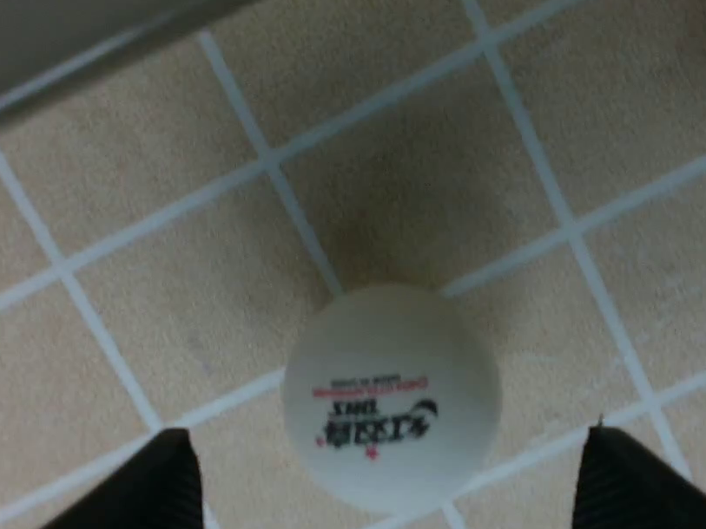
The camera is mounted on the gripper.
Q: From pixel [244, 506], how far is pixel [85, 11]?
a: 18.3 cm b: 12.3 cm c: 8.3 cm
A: b
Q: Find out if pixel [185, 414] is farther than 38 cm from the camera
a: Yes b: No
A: b
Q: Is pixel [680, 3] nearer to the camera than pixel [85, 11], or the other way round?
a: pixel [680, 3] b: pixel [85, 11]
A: b
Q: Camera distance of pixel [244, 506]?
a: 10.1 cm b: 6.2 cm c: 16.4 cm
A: c
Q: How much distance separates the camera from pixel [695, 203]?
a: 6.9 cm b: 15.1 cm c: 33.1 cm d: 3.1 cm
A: b
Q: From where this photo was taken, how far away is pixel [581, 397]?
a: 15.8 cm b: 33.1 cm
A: a
